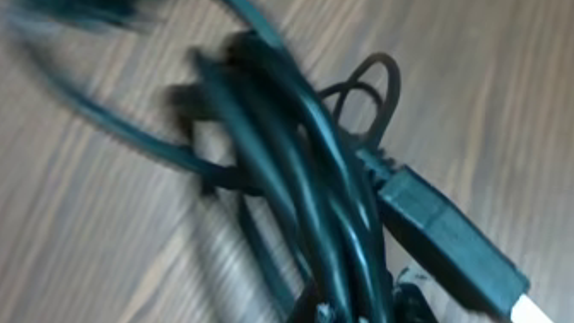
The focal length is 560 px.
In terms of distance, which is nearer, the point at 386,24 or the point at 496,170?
the point at 496,170

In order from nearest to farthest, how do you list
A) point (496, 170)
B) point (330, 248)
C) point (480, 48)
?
1. point (330, 248)
2. point (496, 170)
3. point (480, 48)

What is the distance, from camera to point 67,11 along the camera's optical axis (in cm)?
10.6

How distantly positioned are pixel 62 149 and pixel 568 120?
370mm

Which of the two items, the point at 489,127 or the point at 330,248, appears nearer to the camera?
the point at 330,248

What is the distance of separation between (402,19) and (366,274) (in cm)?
36.9

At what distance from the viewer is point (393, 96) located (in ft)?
1.332

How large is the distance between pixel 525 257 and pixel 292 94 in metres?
0.317

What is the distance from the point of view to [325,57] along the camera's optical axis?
1.387ft

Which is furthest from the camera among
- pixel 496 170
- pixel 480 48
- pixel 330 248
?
pixel 480 48

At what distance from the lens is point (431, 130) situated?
39.5cm

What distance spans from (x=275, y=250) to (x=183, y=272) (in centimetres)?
6.3

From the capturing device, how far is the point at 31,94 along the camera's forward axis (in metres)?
0.451

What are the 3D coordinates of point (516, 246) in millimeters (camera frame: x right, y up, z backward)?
(156, -59, -364)

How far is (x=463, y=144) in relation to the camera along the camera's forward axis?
0.388 meters

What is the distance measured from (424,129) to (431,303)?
4.77 inches

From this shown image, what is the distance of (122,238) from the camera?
40.9 cm

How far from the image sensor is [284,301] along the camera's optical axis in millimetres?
379

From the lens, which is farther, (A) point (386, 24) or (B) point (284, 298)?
(A) point (386, 24)

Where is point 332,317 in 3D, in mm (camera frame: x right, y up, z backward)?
(7, -22, -82)

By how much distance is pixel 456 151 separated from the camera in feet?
1.272

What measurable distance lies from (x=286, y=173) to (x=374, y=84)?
0.329 m

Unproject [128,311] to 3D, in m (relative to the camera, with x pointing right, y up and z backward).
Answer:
(-0.101, -0.097, -0.394)
